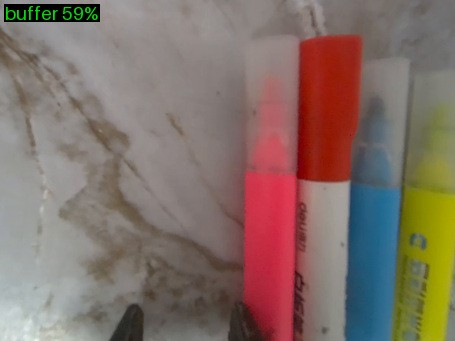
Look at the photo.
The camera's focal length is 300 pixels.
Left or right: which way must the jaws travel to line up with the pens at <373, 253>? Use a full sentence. With respect to the fingers, the pens at <373, 253> are located on the right.
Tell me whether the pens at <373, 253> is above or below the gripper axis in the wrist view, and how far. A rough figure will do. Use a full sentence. The gripper's vertical error to the pens at <373, 253>, expressed in its own frame, is 2cm up.
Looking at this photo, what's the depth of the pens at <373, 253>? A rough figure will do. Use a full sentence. The range from the camera to the pens at <373, 253> is 9cm.
